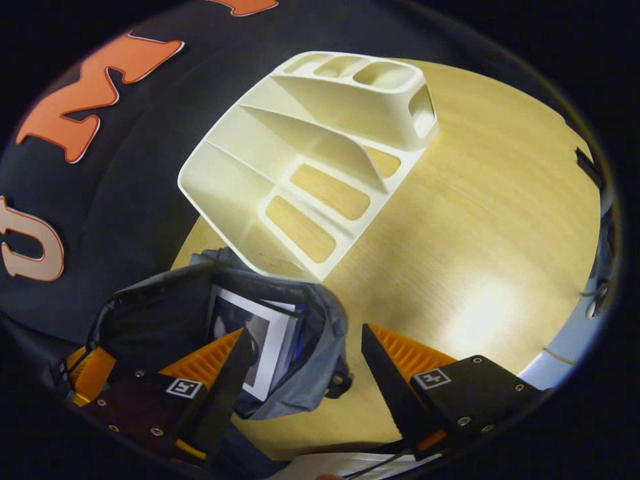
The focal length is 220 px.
**Question:** Quick one: depth of the book located at (262,340)?
1. 11.5 centimeters
2. 39.1 centimeters
3. 26.0 centimeters
4. 17.3 centimeters
**Answer:** 3. 26.0 centimeters

**Question:** Which one is less deep in the scene, the surface at (357,348) or the surface at (329,202)?
1. the surface at (357,348)
2. the surface at (329,202)
**Answer:** 1. the surface at (357,348)

**Question:** Relative to the camera, is the surface at (277,174) farther off than the surface at (432,185)?
1. Yes
2. No
**Answer:** 1. Yes

**Question:** Estimate depth: the surface at (179,365).
1. 7.4 centimeters
2. 3.8 centimeters
**Answer:** 1. 7.4 centimeters

**Question:** i need the depth for the surface at (379,118)
1. 48.7 centimeters
2. 23.3 centimeters
3. 11.1 centimeters
**Answer:** 2. 23.3 centimeters

